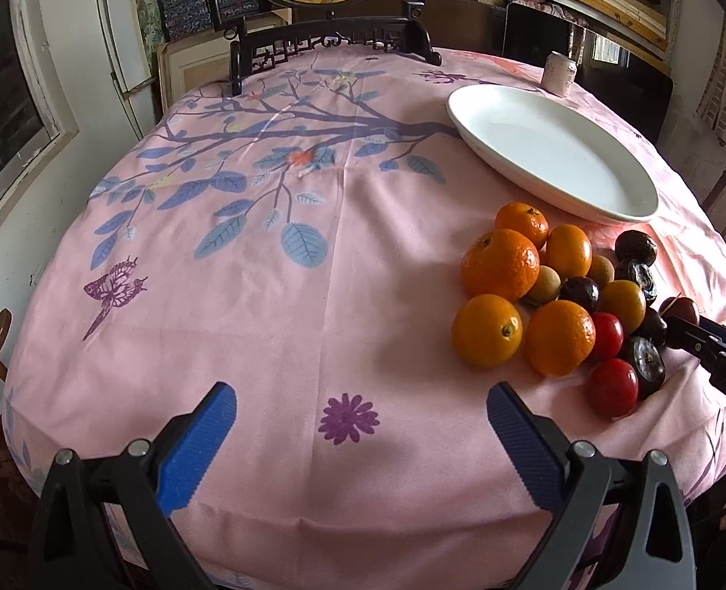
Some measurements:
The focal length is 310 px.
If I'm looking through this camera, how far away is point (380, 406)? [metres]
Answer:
~0.137 m.
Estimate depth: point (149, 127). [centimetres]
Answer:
~104.2 cm.
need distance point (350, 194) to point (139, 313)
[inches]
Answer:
~6.8 in.
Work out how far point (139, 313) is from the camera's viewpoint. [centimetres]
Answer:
~16.4 cm.
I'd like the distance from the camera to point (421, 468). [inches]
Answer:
~4.7 in.
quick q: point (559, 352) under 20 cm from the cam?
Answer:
Yes.
